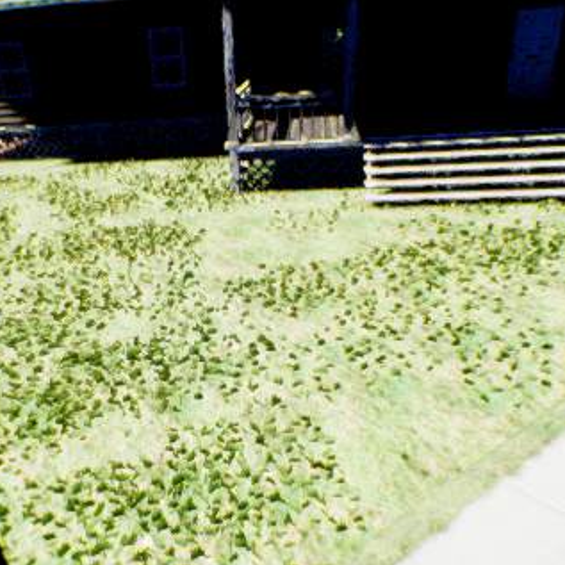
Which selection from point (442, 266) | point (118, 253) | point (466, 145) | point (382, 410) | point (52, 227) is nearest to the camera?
point (382, 410)

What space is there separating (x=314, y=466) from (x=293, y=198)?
8.82 m

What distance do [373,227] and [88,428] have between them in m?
7.12

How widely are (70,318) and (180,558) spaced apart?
467cm

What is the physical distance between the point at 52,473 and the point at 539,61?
1702 centimetres

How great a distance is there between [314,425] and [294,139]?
898 cm

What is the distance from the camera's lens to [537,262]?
9217 millimetres

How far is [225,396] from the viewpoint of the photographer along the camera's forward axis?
6054 millimetres

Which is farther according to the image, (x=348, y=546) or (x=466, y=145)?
(x=466, y=145)

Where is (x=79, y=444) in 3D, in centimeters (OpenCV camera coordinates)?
(-202, 161, 527)

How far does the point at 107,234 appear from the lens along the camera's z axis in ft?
36.2

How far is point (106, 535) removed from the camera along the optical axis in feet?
13.7

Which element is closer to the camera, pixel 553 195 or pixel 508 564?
pixel 508 564

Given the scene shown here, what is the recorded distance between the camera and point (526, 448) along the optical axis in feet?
17.1

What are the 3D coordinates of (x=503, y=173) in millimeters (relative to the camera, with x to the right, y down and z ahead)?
(4607, -2242, 13522)

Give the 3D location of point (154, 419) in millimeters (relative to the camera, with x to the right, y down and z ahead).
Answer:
(-1343, 1431, 5659)

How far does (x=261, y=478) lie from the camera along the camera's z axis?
4907 mm

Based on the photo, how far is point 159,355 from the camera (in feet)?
22.5

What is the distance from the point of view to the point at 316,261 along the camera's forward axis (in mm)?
9635

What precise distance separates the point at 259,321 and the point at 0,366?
3374 millimetres

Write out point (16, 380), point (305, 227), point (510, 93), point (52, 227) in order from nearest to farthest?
point (16, 380), point (305, 227), point (52, 227), point (510, 93)

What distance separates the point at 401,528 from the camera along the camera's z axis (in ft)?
14.2

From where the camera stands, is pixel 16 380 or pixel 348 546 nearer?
pixel 348 546
